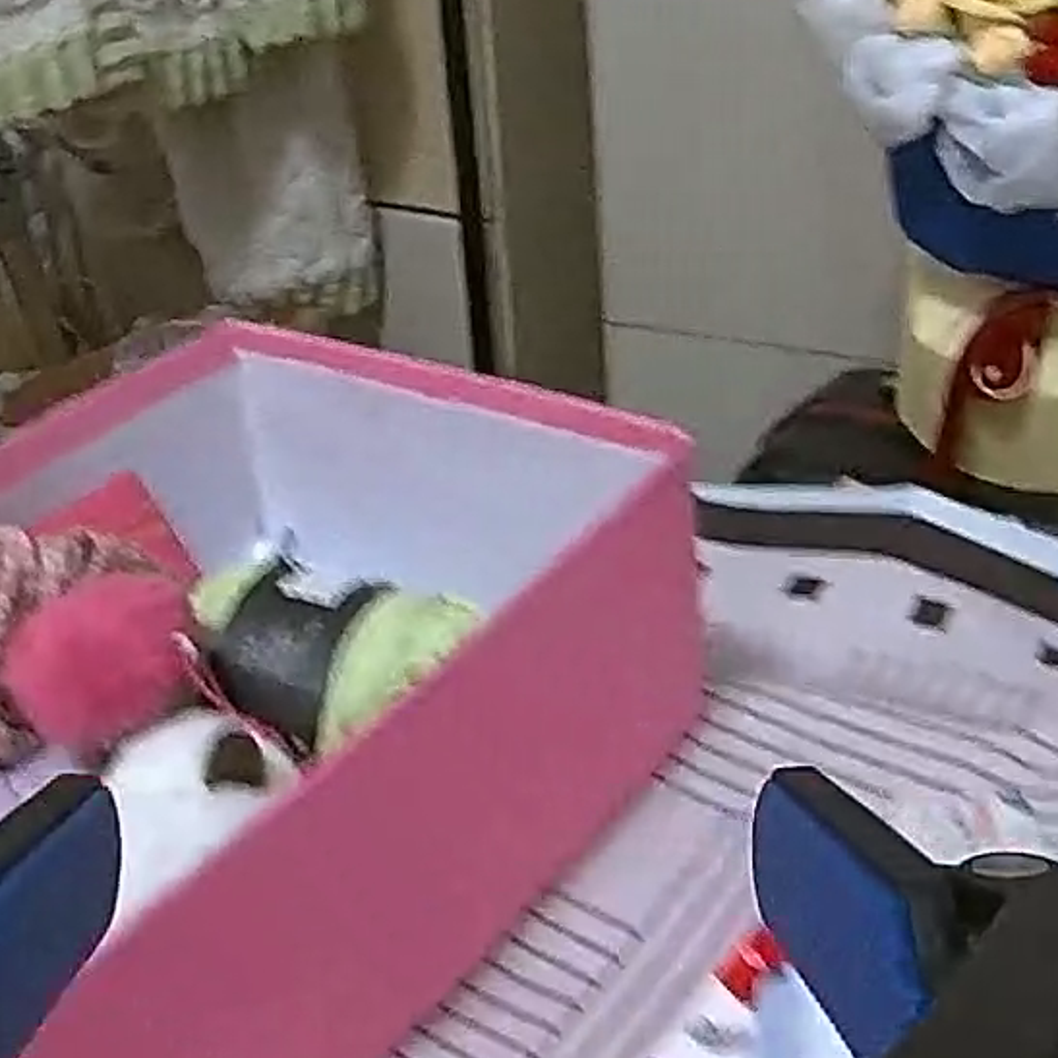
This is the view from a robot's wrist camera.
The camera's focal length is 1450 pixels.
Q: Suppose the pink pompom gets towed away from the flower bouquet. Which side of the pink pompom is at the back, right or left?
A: right
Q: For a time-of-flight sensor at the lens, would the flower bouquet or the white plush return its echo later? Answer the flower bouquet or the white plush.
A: the flower bouquet
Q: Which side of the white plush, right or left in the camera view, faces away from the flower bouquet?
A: left
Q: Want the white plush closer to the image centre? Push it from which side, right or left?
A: left
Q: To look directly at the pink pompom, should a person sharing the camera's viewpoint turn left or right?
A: left
